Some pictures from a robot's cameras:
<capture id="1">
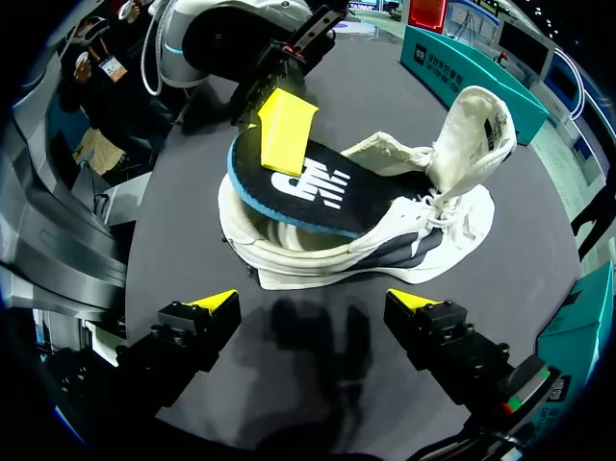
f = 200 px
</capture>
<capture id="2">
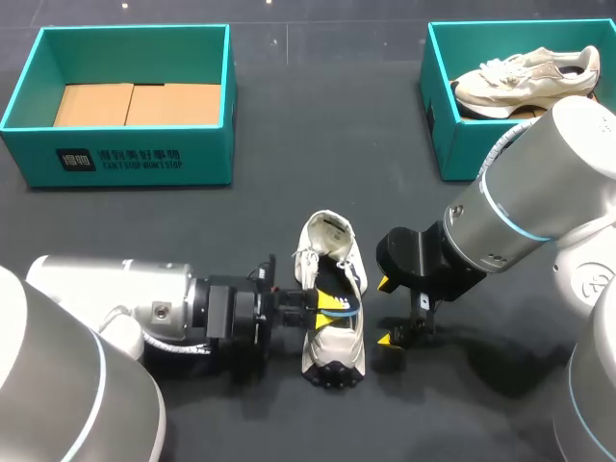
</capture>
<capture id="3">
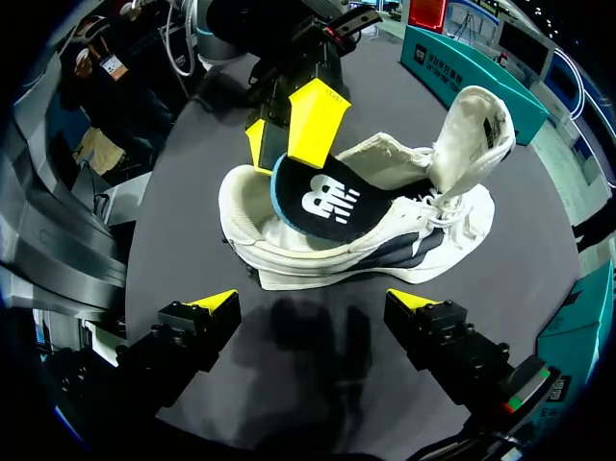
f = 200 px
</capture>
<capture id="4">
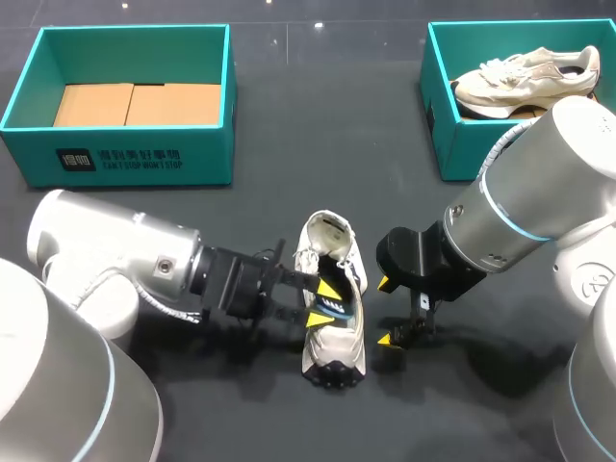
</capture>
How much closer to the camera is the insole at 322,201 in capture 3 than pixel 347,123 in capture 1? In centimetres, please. 16.7 cm
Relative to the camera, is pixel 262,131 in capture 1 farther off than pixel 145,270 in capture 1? no
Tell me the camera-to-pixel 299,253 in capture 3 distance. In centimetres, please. 12.9 cm
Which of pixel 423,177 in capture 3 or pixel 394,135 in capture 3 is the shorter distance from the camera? pixel 423,177 in capture 3
